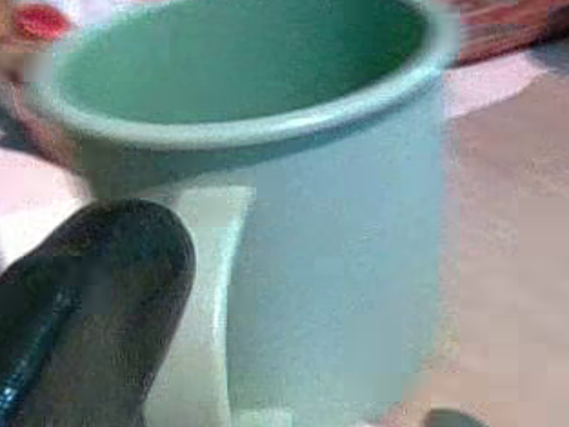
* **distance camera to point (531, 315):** 20.3 cm
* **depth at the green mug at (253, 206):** 12.7 cm
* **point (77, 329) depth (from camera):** 7.2 cm
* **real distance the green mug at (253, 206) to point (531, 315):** 11.0 cm
